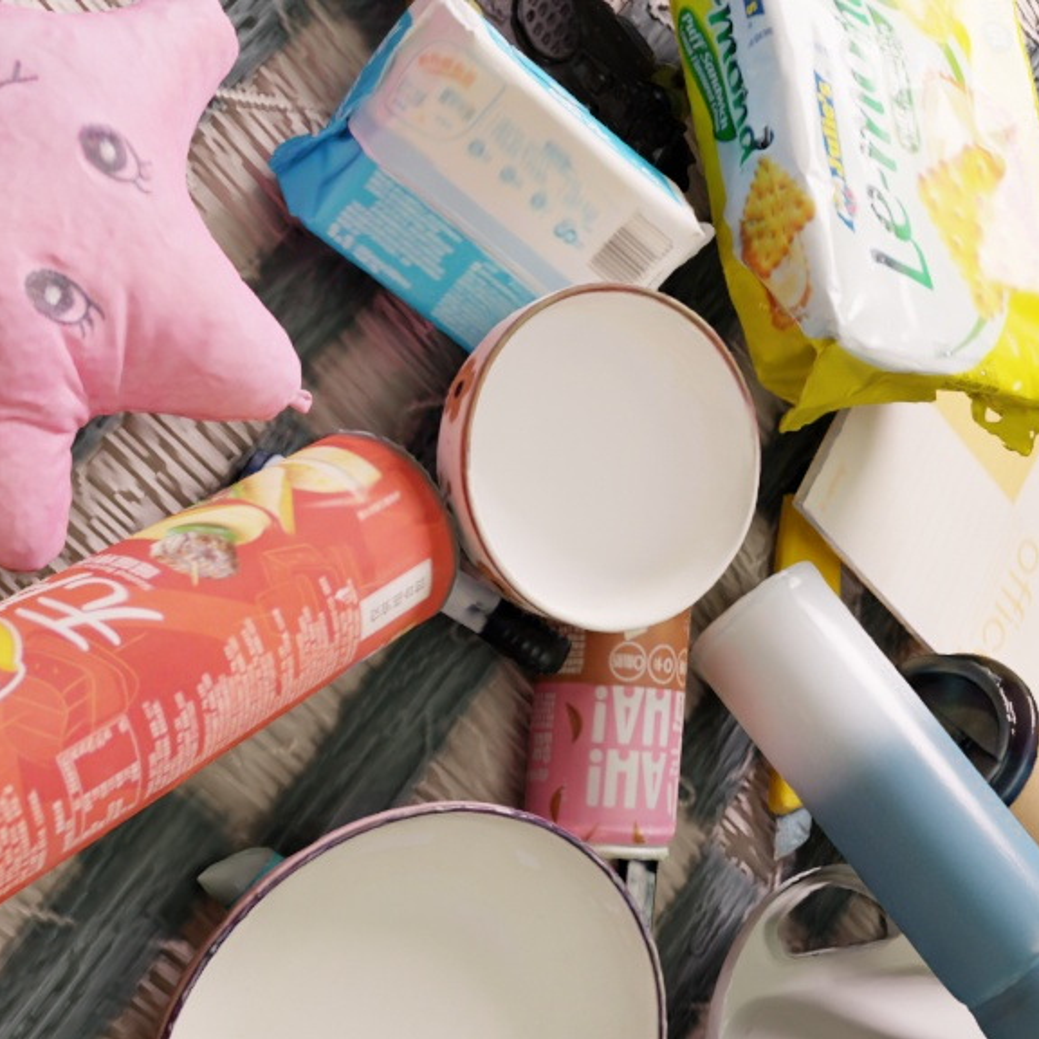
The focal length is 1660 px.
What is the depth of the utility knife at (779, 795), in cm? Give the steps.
Opposite edges: (791, 496), (781, 859)
True size across the line of sight ≈ 15.7 cm
Size in pixels = √((791 - 781)² + (859 - 496)²) = 363 px
Distance from the camera = focal length × true size / size in pixels = 1660 × 15.7 / 363 = 71.8 cm
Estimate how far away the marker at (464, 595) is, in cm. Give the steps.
Opposite edges: (246, 457), (562, 663)
True size across the line of sight ≈ 13.2 cm
Size in pixels = √((562 - 246)² + (663 - 457)²) = 377 px
Distance from the camera = focal length × true size / size in pixels = 1660 × 13.2 / 377 = 58.1 cm
